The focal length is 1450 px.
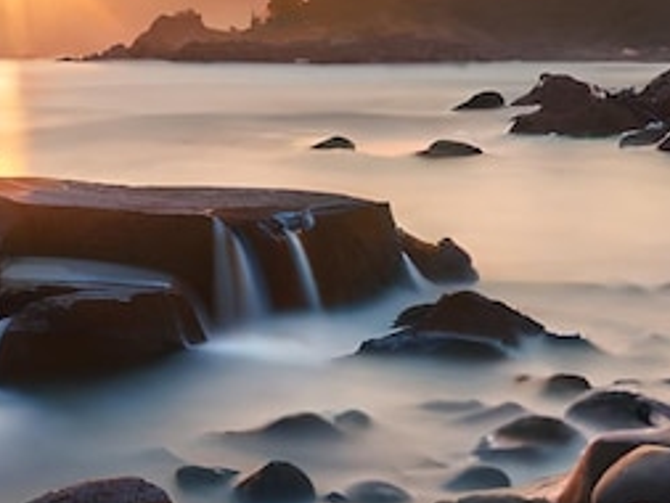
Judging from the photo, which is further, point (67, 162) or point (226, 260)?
point (67, 162)

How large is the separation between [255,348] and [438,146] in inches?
825

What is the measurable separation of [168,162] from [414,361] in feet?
73.7

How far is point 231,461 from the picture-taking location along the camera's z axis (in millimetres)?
8962

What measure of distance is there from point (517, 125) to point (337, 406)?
2864 centimetres

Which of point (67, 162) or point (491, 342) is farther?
point (67, 162)

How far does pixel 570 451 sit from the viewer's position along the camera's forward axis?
8508 millimetres

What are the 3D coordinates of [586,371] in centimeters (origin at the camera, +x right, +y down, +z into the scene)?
(189, 91, 1097)

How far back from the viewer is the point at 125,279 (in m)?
11.7

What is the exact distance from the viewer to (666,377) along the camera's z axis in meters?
10.7

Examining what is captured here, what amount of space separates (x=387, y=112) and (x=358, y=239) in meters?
37.9

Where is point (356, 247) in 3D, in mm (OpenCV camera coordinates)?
(191, -36, 13216)

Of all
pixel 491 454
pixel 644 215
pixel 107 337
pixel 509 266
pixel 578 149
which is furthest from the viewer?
pixel 578 149

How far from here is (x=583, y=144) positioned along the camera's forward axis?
3351 cm

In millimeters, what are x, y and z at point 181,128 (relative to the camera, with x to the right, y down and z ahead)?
(-4717, -3778, 44531)

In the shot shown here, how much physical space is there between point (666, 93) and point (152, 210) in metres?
28.0

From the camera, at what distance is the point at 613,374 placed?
35.8 feet

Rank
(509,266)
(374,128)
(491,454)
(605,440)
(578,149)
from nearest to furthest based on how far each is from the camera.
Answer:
1. (605,440)
2. (491,454)
3. (509,266)
4. (578,149)
5. (374,128)

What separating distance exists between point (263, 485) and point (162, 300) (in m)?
3.47

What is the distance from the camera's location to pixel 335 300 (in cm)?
1269

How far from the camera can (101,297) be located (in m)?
10.9

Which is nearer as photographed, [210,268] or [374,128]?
[210,268]

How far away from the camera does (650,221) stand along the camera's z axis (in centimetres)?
2016
